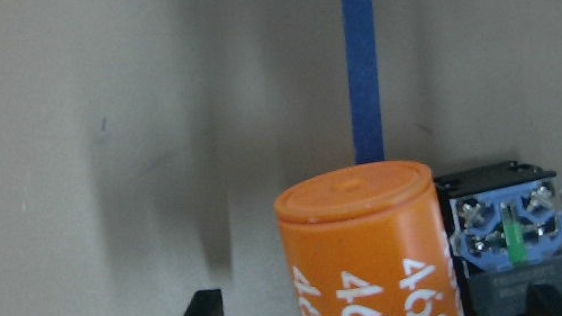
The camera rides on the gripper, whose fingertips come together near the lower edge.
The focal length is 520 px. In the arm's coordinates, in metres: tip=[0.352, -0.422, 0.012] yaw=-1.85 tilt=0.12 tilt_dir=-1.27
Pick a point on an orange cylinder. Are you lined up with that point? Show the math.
Orange cylinder: pixel (361, 227)
Spot straight below the gripper: (370, 301)
Gap right in the image ~ -0.007 m
Gap up in the image ~ 0.031 m
Image right, in the arm's axes = (cos(yaw), sin(yaw)) = (cos(-1.85), sin(-1.85)) = (-0.276, -0.961)
Image up, in the arm's axes = (-sin(yaw), cos(yaw)) = (0.961, -0.276)
Move = gap right * image right + gap up * image up = -0.007 * (-0.276, -0.961) + 0.031 * (0.961, -0.276) = (0.032, -0.002) m
Goal = tip + move = (0.352, -0.422) + (0.032, -0.002) = (0.384, -0.424) m
Distance to move = sqrt(0.032**2 + (-0.002)**2) = 0.032 m
Lined up (within 0.02 m)? 0.032 >= 0.02, so no
